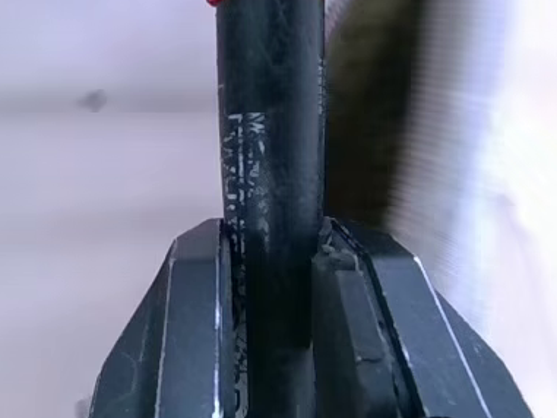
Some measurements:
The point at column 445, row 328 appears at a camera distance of 6.8 cm.
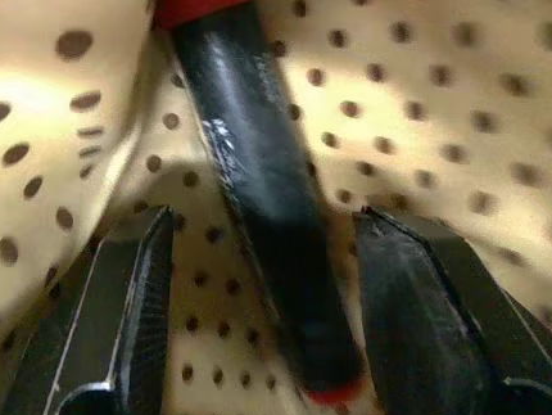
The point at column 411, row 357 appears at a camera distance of 7.7 cm.
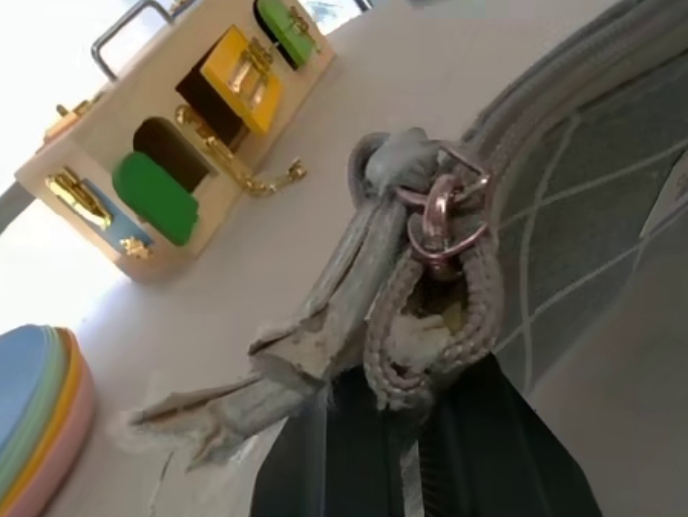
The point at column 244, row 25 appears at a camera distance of 56.1 cm.
